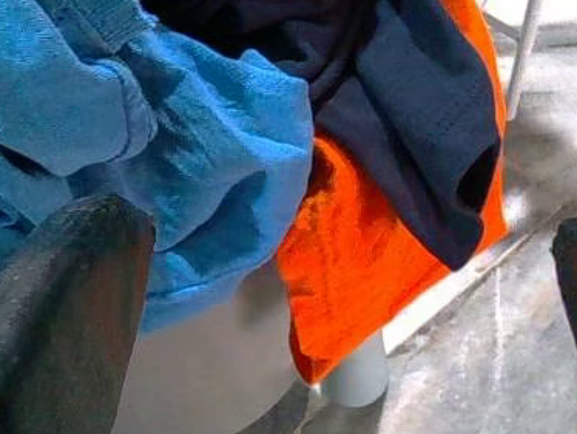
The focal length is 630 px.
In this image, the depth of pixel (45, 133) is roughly 5.7 in.
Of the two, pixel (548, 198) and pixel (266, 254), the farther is pixel (548, 198).
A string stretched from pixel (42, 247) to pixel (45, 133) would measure 2.9 in.
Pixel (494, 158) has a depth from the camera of 7.6 in.
